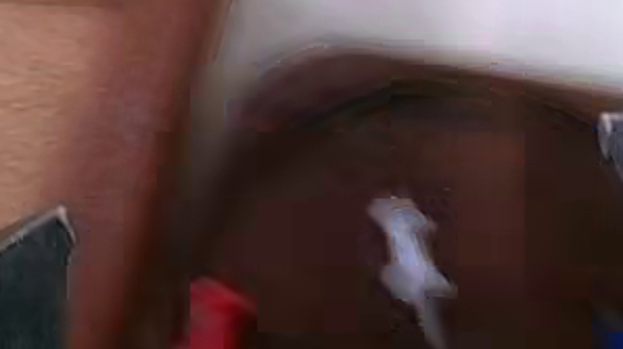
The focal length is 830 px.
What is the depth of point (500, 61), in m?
0.184
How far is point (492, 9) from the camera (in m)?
0.190
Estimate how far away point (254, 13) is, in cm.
19.5
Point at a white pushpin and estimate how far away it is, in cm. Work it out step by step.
Location: (412, 278)
Endpoints: (386, 285), (436, 269)
Apparent size = sqrt((436 - 386)^2 + (285 - 269)^2) = 52 px
True size ≈ 1.0 cm
Depth = focal length * true size / apparent size = 830 * 1.0 / 52 = 16.0 cm
